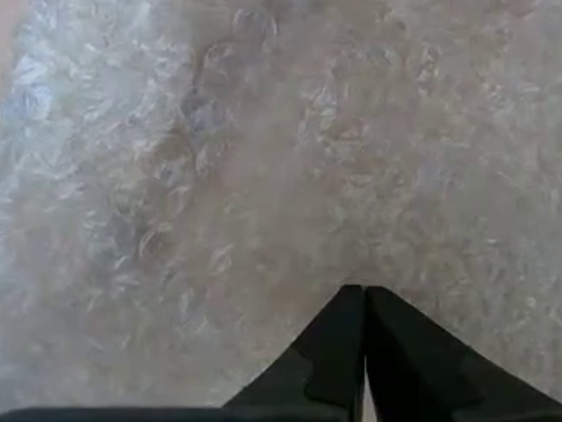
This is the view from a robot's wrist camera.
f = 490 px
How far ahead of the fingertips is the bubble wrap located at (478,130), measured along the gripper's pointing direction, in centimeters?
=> 1.1 cm.
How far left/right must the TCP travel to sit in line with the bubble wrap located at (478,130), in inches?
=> Right 0.9 in.
